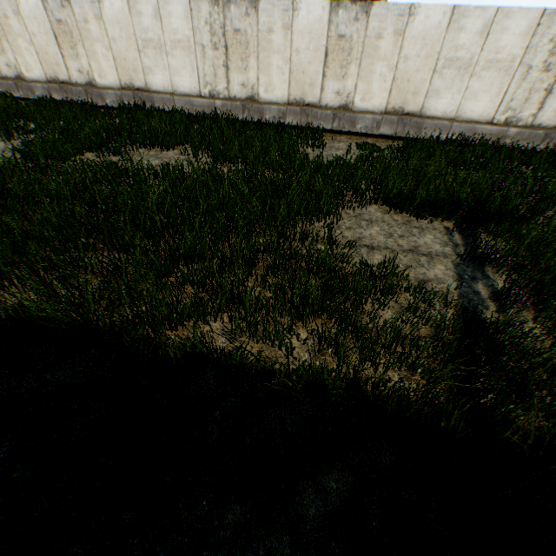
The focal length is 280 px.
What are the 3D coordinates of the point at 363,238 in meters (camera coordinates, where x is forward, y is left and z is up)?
(5.23, -1.61, 0.74)

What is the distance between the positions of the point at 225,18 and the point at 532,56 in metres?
10.0

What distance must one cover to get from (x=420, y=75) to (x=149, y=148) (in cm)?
931

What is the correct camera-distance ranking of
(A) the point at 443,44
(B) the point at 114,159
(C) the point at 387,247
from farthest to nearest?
(A) the point at 443,44, (B) the point at 114,159, (C) the point at 387,247

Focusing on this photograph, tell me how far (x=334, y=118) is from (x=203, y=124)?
16.6ft

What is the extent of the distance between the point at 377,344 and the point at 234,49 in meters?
11.9

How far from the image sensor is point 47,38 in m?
11.4

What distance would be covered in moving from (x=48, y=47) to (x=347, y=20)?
12210 mm

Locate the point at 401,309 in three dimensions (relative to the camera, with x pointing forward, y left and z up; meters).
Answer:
(3.85, -1.71, -0.44)

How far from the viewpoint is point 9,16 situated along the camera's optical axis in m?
11.2

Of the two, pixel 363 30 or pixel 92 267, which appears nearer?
pixel 92 267

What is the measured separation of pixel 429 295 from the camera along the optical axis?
4.02 metres

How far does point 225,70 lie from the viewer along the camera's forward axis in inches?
421

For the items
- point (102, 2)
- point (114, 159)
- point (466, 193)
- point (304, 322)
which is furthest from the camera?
point (102, 2)

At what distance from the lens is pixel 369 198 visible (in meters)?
6.37

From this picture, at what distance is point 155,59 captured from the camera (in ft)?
36.1

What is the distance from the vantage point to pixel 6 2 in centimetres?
1093

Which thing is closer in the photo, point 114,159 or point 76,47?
point 114,159

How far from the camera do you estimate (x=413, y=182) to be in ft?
21.2

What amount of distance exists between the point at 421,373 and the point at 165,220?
168 inches

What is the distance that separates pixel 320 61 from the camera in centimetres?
985

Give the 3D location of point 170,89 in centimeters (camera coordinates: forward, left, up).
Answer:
(1153, 445, 784)

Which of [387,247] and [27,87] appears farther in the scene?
[27,87]
